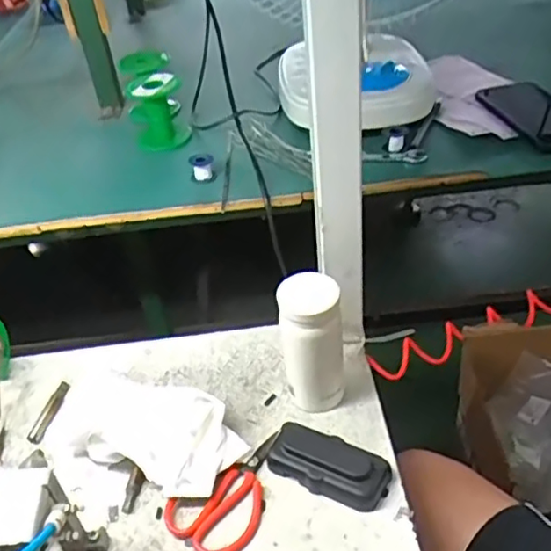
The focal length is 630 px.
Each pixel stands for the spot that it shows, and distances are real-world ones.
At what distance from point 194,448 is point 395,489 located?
0.597ft

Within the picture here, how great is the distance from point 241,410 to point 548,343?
2.400 ft

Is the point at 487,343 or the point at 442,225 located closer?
the point at 487,343

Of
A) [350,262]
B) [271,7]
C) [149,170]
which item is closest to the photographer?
[350,262]

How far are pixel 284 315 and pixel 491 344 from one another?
68.5 cm

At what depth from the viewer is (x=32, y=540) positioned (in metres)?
0.430

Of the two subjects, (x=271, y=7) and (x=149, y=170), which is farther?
(x=149, y=170)

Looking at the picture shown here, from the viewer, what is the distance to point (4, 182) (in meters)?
0.756

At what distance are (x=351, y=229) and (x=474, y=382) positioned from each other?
0.662 metres

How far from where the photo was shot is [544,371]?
3.779 ft

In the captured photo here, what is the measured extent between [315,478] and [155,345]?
25.6 cm

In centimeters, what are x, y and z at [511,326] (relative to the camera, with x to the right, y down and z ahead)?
(41.9, 9.1, 113.1)

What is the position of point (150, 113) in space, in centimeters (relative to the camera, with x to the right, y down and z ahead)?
(-15.0, -19.5, 76.2)

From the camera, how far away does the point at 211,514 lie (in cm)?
53.8

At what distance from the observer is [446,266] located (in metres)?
2.237

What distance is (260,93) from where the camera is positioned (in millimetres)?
837

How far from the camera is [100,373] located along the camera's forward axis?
0.667 meters

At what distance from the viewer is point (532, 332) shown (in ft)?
3.690

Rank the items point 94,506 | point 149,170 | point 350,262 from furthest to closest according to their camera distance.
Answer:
point 149,170
point 350,262
point 94,506

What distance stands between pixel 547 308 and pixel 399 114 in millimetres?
666

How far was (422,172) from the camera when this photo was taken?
2.245 ft

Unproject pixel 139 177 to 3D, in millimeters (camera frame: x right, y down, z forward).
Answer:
(-160, -115, 743)

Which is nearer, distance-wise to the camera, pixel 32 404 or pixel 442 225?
pixel 32 404
